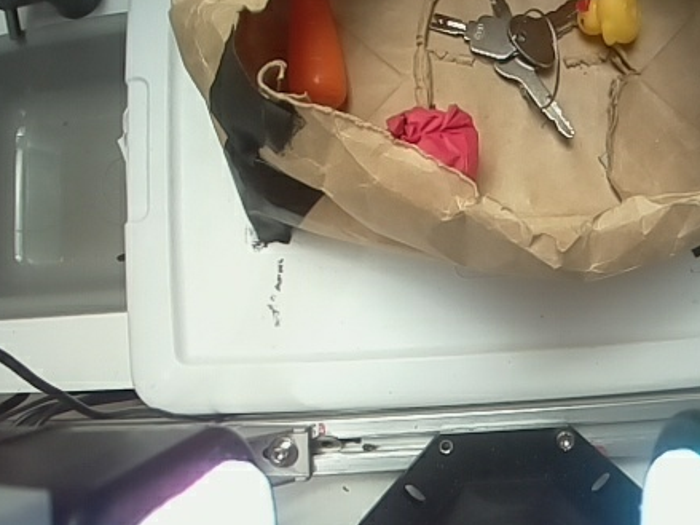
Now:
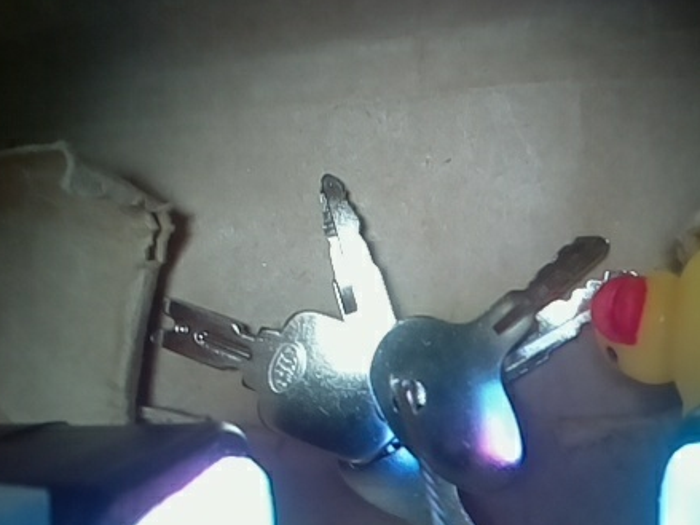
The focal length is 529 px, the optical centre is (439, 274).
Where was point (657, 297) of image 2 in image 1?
[593, 0]
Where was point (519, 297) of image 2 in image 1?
[553, 13]
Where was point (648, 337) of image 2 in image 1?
[591, 11]
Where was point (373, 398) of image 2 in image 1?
[506, 41]
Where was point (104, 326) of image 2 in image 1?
[411, 21]
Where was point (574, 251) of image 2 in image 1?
[570, 3]
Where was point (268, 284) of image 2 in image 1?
[469, 10]
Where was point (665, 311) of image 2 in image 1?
[595, 1]
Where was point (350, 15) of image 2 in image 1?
out of view
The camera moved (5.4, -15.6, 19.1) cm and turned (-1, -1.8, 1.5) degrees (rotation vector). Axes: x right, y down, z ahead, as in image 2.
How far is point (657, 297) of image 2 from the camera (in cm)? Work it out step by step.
Match in image 1: (593, 0)
Lens distortion: small
With the camera's turn undone = (593, 0) rotated by (1, 1.8, -1.5) degrees = (605, -19)
Parallax in y = -19 - 297 = -316 px
Pixels from centre = -19 - 274 = -293 px
Depth = (focal length * move down - pixels from centre * move ahead) / parallax = (529 * (-15.6) - (-293) * 19.1) / (-316) = (-8252.4 - (-5596.3)) / (-316) = -2656.1 / (-316) = 8.4 cm
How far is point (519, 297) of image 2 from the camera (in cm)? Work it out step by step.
Match in image 1: (553, 13)
Lens distortion: small
With the camera's turn undone = (553, 13) rotated by (1, 1.8, -1.5) degrees = (564, -4)
Parallax in y = -4 - 297 = -301 px
Pixels from centre = -4 - 274 = -278 px
Depth = (focal length * move down - pixels from centre * move ahead) / parallax = (529 * (-15.6) - (-278) * 19.1) / (-301) = (-8252.4 - (-5309.8)) / (-301) = -2942.6 / (-301) = 9.8 cm
